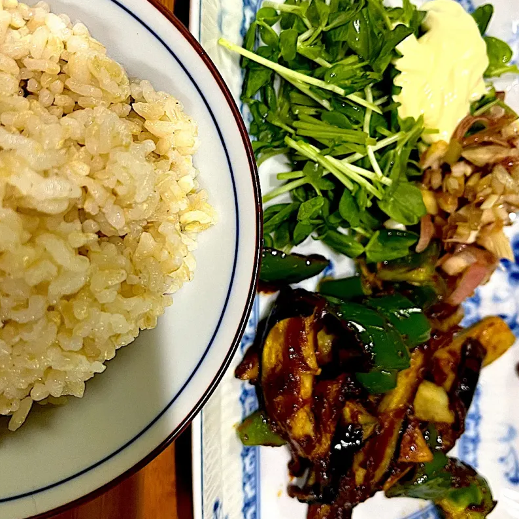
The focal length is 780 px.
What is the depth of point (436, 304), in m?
0.228
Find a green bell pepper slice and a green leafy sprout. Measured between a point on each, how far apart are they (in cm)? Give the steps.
Green bell pepper slice: at (376, 336), depth: about 20.4 cm
Green leafy sprout: at (339, 104), depth: about 21.6 cm
Gap across the image: about 6.3 cm
Depth gap = 21.6 - 20.4 = 1.2 cm
Straight-line distance = sqrt(gap across the image^2 + depth gap^2) = sqrt(6.3^2 + 1.2^2) = 6.4 cm
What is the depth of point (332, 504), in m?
0.212
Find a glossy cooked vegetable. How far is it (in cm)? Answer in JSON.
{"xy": [453, 498], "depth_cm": 22.8}
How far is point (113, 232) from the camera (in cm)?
15.8
